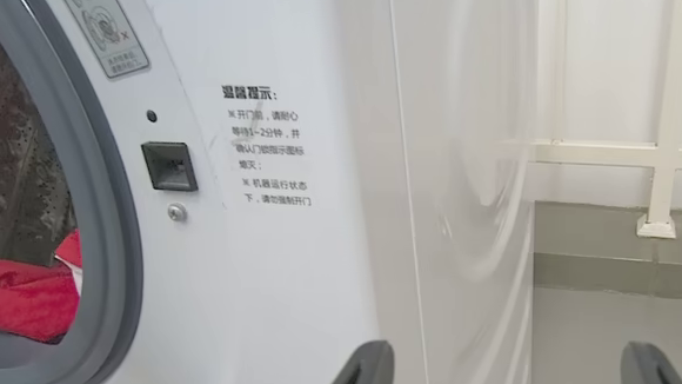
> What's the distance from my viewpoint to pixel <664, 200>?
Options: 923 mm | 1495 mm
923 mm
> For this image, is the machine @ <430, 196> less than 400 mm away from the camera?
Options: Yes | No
Yes
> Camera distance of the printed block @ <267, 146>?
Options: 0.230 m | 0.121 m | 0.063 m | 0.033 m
0.230 m
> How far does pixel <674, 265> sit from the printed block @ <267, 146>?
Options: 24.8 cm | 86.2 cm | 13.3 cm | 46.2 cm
86.2 cm
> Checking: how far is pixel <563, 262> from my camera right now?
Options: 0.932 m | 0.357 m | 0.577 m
0.932 m
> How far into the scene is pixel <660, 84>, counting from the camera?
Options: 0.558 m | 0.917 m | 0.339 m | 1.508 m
0.917 m
